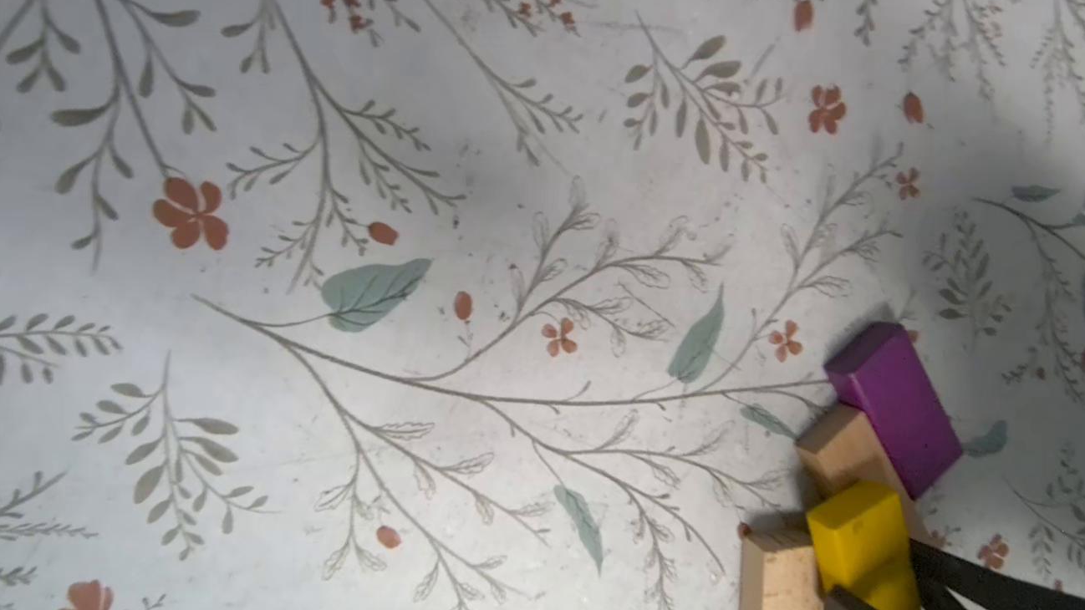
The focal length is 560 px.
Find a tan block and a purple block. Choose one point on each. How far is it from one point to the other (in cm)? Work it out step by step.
Tan block: pixel (780, 585), depth: about 19.9 cm
Purple block: pixel (874, 373), depth: about 20.2 cm
Gap across the image: about 7.8 cm
Depth gap = 20.2 - 19.9 = 0.3 cm
Straight-line distance = sqrt(gap across the image^2 + depth gap^2) = sqrt(7.8^2 + 0.3^2) = 7.8 cm
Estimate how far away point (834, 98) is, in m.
0.202
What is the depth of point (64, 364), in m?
0.148
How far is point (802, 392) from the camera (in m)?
0.211
